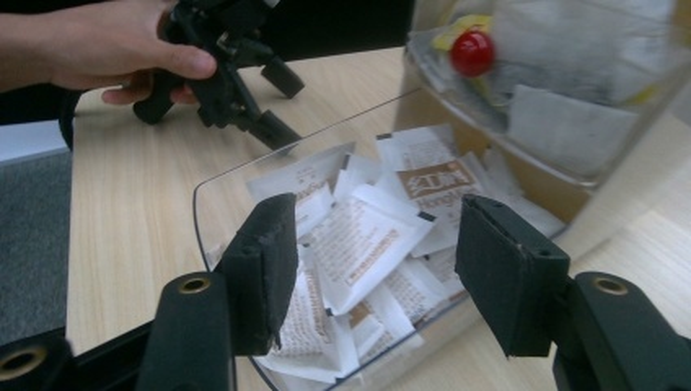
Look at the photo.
need width of the white packet @ <365, 237>
In centimetres, please.
3.8

